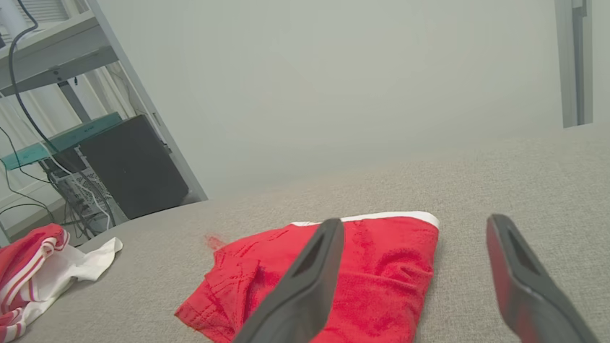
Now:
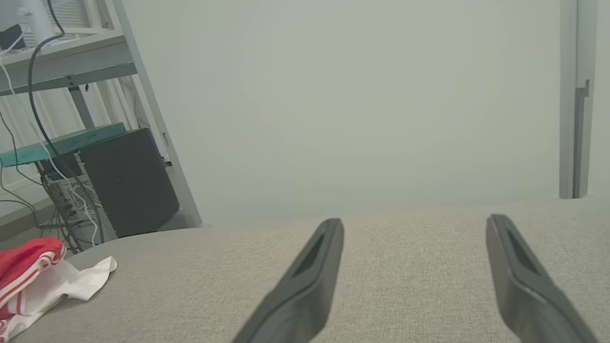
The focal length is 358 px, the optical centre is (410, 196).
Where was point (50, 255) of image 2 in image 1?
[51, 241]
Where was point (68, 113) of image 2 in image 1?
[63, 108]
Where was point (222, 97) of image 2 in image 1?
[204, 68]
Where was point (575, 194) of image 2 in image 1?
[580, 119]
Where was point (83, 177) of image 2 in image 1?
[87, 170]
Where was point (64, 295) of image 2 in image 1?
[73, 278]
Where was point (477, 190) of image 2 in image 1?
[477, 132]
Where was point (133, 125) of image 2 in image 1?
[129, 113]
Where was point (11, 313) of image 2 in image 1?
[25, 300]
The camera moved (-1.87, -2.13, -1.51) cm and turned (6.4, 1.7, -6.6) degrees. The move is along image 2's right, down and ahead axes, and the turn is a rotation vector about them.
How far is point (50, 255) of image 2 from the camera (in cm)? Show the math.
Match in image 1: (51, 241)
Lens distortion: too large to triangulate
Estimated depth ≈ 40.4 cm
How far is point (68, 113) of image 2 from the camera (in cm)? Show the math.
Match in image 1: (63, 108)
Lens distortion: too large to triangulate
Estimated depth ≈ 248.2 cm
